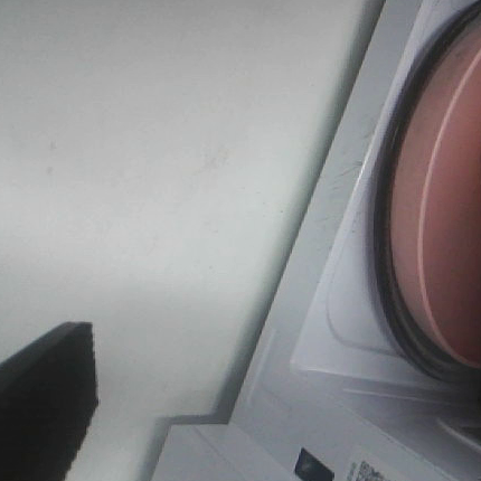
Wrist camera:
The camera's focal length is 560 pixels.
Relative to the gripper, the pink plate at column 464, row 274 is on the right.
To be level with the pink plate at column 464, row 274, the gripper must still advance 190 mm.
